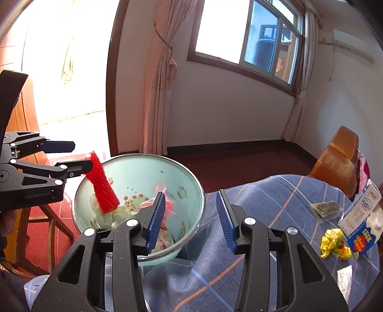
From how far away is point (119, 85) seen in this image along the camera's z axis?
0.827 meters

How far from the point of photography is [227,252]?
14.2 centimetres

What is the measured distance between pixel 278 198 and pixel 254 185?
0.173 ft

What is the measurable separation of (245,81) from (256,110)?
16.30 inches

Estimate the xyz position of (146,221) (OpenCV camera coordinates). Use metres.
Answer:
(-0.025, 0.038, 0.079)

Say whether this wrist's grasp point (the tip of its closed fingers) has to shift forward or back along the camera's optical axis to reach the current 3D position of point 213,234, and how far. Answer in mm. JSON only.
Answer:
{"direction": "forward", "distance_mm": 43}

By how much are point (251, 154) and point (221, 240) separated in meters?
1.750

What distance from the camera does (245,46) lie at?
1.070 meters

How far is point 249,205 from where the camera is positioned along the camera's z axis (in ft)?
0.704

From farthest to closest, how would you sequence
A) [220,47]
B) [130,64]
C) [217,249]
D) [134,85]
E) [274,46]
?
1. [274,46]
2. [220,47]
3. [134,85]
4. [130,64]
5. [217,249]

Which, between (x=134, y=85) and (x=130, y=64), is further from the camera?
(x=134, y=85)

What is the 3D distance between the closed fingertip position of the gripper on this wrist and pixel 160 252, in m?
0.083

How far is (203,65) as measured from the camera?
1004mm

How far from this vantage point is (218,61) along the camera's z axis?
1028mm

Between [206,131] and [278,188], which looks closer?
[278,188]

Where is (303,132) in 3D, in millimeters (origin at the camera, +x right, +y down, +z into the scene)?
(1923, -418, 1924)

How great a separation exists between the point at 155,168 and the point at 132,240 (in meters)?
0.257

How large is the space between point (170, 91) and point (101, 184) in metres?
0.872

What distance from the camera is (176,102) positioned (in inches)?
43.50

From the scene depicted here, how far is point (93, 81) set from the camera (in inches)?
73.28

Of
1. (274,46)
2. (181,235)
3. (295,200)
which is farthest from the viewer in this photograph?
(274,46)

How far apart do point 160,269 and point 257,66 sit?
180.1 cm

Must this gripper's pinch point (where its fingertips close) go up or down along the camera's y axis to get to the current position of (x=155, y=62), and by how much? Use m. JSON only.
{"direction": "up", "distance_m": 0.621}

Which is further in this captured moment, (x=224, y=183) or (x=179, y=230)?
(x=224, y=183)

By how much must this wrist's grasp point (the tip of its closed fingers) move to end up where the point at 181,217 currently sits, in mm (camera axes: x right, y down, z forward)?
(-20, 100, 192)

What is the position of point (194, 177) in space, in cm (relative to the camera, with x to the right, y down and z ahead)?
(1.0, 3.6, 26.9)

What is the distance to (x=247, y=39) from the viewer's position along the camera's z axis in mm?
1033
